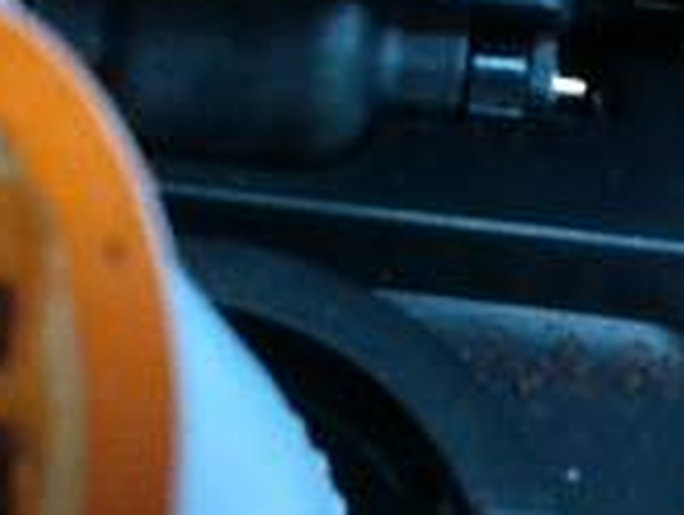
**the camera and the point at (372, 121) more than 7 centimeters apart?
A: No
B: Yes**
B

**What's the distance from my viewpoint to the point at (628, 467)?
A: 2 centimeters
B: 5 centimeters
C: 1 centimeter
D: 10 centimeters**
D

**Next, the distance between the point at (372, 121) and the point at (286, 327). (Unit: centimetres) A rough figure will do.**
2 centimeters.

